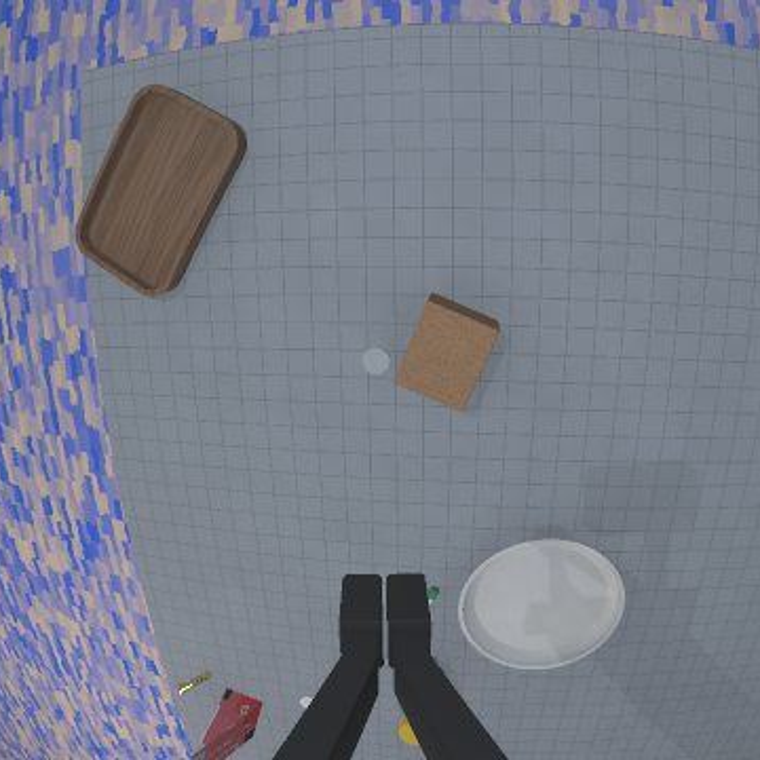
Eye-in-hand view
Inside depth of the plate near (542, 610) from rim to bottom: 1.2 cm
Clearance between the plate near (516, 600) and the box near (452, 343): 12.7 cm
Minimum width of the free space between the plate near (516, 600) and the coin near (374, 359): 17.1 cm
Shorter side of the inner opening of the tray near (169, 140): 9.2 cm
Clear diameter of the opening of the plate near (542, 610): 13.6 cm
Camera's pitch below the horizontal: 71 deg
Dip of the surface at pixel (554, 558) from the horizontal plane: 1 deg
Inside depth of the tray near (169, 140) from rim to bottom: 1.4 cm
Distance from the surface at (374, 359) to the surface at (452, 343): 7.3 cm
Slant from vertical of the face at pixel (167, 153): 90 deg
